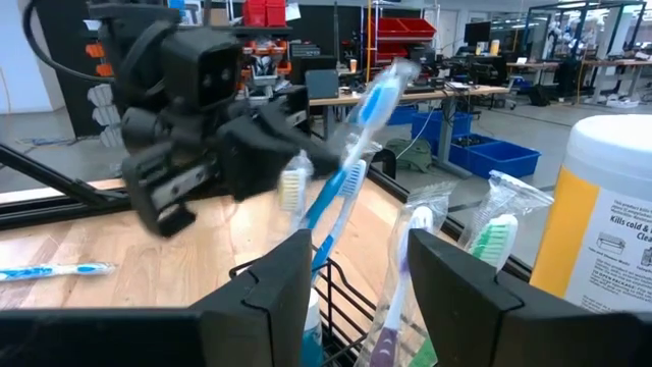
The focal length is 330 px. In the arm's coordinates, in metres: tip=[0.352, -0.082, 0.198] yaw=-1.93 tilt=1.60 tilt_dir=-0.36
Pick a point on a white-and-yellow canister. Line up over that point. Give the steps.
White-and-yellow canister: pixel (594, 259)
Where the gripper would land: below the image
Error right in the image ≈ 0.148 m
Error up in the image ≈ 0.074 m
Image right, in the arm's axes = (cos(yaw), sin(yaw)) = (cos(-1.93), sin(-1.93)) = (-0.352, -0.936)
Image up, in the arm's axes = (-sin(yaw), cos(yaw)) = (0.936, -0.352)
Move = error right · image right + error up · image up = 0.148 · (-0.352, -0.936) + 0.074 · (0.936, -0.352) = (0.017, -0.165) m
Goal = tip + move = (0.352, -0.082) + (0.017, -0.165) = (0.369, -0.247) m
Distance to move = √(0.017² + (-0.165)²) = 0.166 m
Lined up before the move (within 0.02 m)? 0.166 ≥ 0.02, so no
